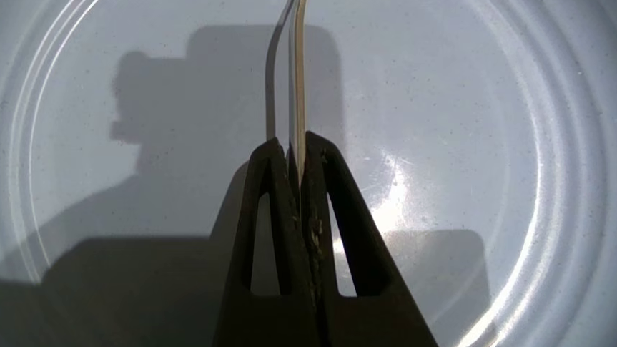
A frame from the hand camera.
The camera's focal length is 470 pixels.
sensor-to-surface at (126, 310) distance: 120 mm
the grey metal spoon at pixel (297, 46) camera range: 142 mm
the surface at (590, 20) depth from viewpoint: 144 mm
